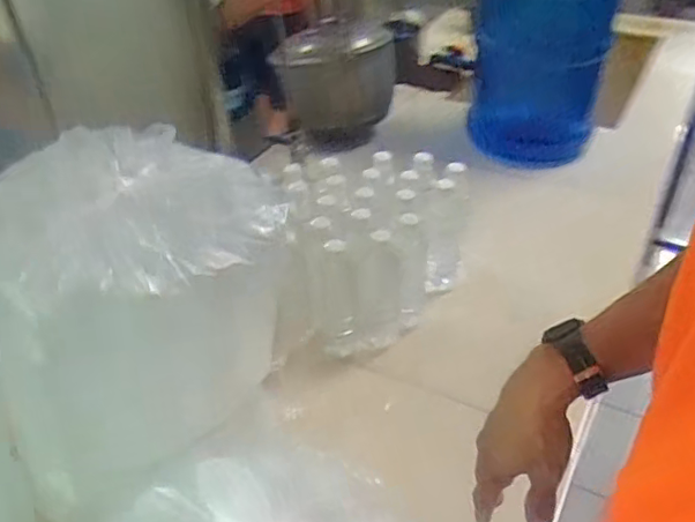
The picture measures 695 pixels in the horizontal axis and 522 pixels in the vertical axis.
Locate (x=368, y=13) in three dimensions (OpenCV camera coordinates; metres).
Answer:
(0.064, -0.758, 2.104)

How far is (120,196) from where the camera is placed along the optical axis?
1.778 ft

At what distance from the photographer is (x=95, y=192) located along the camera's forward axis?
54.0cm

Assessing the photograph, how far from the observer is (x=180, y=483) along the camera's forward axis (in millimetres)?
556

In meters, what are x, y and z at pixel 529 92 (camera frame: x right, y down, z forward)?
(0.355, -0.328, 1.351)

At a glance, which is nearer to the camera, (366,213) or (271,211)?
(271,211)

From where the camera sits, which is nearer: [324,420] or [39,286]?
[39,286]

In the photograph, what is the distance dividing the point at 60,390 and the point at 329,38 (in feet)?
3.26

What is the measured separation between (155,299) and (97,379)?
8.5cm

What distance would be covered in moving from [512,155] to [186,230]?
39.40 inches

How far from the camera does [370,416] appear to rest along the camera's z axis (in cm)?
89.5

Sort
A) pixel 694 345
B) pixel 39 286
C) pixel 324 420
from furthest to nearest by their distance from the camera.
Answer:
pixel 324 420 → pixel 39 286 → pixel 694 345

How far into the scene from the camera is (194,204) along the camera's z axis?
55.5 cm

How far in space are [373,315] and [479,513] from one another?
0.35m

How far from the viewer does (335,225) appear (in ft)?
2.97

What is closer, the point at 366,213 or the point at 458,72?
the point at 366,213

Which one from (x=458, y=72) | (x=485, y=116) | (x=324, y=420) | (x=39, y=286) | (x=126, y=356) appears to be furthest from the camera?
(x=458, y=72)

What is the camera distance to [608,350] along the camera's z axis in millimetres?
528

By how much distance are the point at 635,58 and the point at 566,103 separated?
1.29m

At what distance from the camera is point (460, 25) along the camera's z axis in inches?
80.45

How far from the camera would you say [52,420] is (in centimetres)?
52.5

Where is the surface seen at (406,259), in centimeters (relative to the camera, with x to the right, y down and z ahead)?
(8.0, -0.2, 91.9)

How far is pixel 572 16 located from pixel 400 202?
581 millimetres
